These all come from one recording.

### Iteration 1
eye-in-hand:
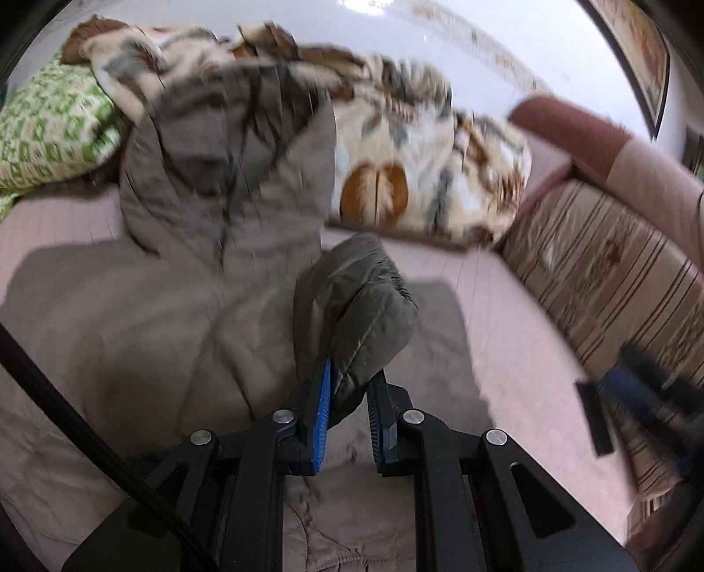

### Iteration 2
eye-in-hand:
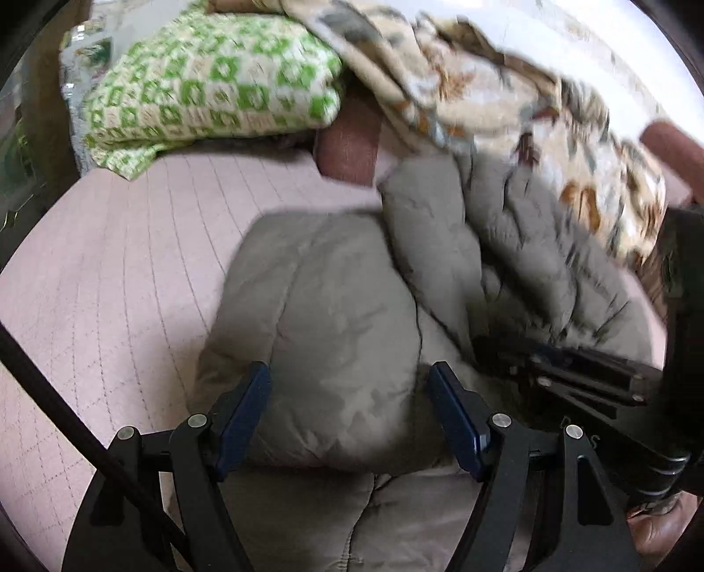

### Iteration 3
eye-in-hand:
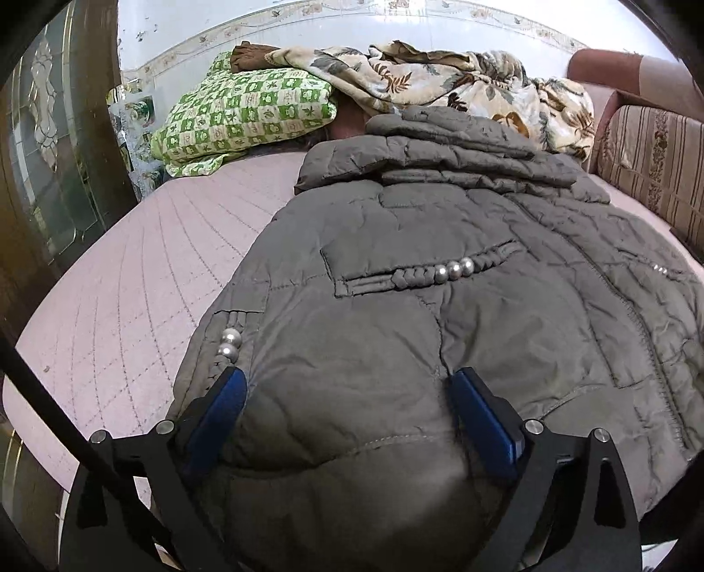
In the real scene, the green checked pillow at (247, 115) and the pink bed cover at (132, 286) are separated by 485 mm, point to point.
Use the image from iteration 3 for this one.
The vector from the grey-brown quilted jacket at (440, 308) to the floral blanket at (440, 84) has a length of 685 mm.
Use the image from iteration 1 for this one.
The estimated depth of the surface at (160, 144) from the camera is 224 mm.
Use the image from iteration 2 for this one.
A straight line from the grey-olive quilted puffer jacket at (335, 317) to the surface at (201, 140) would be 458 mm long.
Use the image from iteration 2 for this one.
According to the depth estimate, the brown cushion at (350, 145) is 365 mm from the camera.
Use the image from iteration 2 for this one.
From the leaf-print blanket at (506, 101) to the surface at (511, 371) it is 433 mm.
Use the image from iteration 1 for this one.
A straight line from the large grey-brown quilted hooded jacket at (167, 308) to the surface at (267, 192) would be 176 mm long.
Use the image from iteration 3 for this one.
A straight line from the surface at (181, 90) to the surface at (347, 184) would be 1034 mm long.
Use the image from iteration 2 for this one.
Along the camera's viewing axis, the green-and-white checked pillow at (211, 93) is 240 mm out.
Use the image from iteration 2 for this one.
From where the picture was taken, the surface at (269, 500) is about 98 mm away.
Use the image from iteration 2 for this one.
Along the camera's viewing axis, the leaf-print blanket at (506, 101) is 303 mm out.
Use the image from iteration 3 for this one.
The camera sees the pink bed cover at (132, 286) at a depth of 222 mm.
